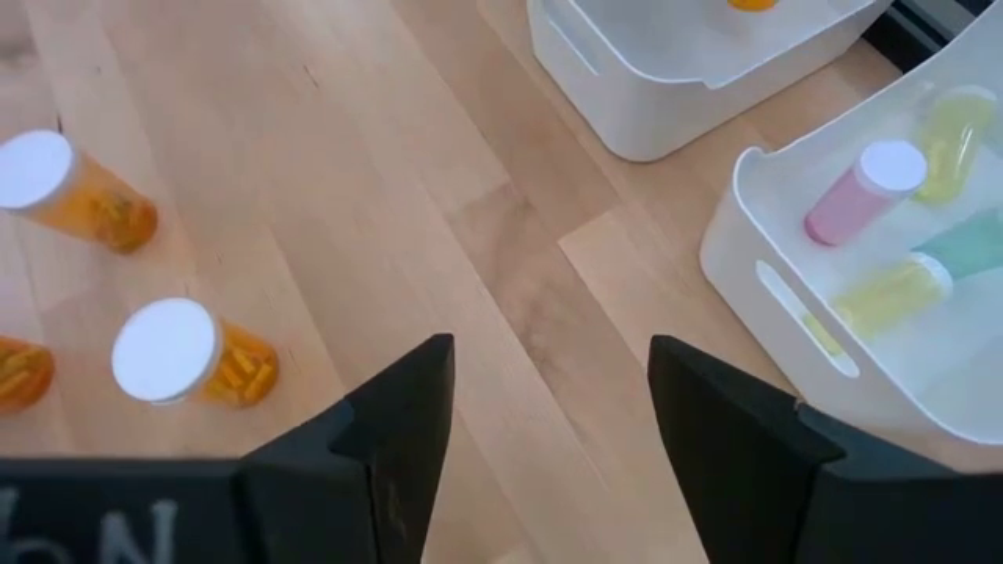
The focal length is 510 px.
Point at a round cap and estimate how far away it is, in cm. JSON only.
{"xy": [36, 154], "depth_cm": 26.4}
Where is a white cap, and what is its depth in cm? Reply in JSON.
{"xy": [168, 343], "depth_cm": 21.9}
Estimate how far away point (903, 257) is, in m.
0.273
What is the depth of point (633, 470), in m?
0.250
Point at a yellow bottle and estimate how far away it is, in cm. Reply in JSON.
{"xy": [963, 112], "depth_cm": 27.7}
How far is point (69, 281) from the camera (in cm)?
31.5
